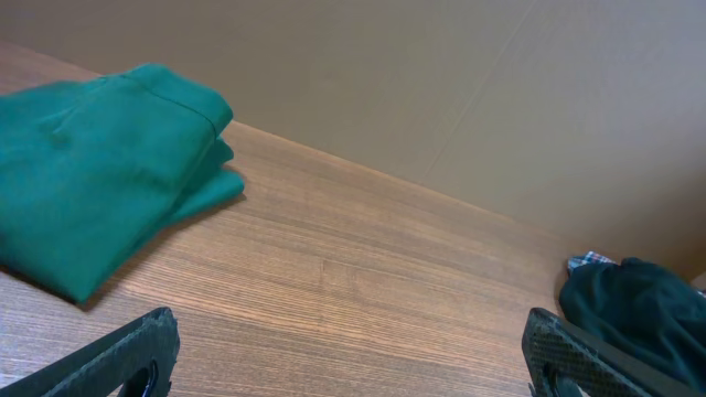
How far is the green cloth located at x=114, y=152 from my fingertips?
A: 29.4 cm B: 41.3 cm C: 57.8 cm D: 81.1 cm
A
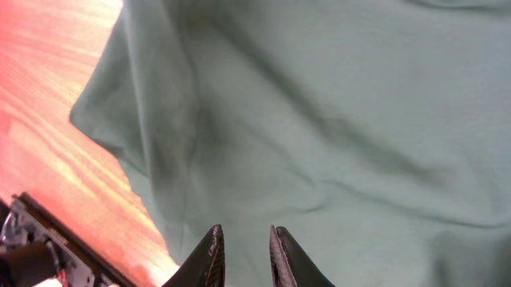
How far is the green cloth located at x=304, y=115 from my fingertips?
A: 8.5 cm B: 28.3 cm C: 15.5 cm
C
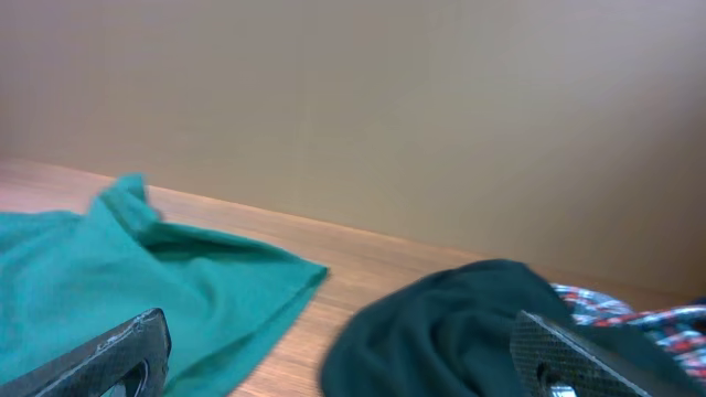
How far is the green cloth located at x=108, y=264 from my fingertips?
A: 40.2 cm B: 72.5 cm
A
